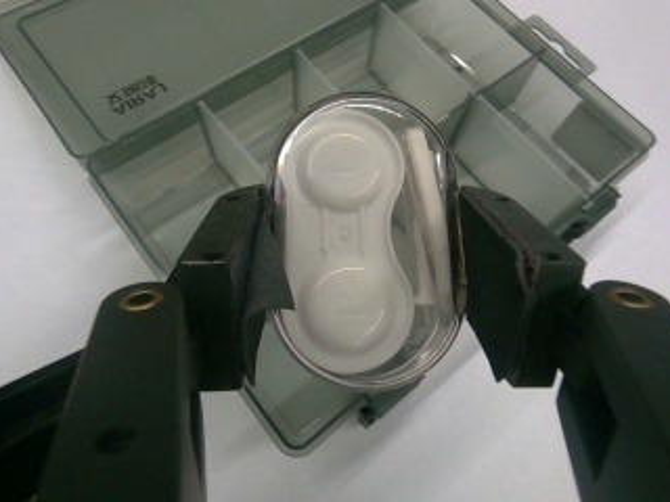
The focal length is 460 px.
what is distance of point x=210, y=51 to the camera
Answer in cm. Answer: approx. 23.9 centimetres
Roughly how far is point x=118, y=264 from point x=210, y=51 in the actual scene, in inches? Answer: approx. 4.8 inches
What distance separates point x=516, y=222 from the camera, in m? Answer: approx. 0.088 metres
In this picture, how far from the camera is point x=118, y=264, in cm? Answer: approx. 19.7 centimetres
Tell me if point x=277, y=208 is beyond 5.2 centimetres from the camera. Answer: yep
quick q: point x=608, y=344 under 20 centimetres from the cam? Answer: yep
